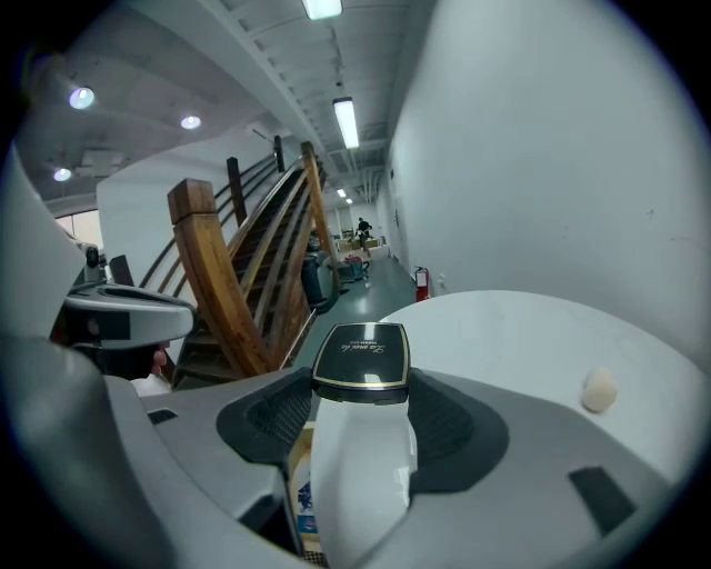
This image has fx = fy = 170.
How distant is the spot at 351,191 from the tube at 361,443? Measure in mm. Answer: approx 5093 millimeters
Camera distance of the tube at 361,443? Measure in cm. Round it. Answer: The depth is 13 centimeters.
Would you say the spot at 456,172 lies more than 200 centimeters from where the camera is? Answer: No.
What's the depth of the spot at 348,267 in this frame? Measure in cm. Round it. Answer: 303 centimeters, roughly.
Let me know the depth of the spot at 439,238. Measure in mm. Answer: The depth is 1320 millimeters.
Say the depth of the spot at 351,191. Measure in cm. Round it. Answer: It's about 435 centimeters away.
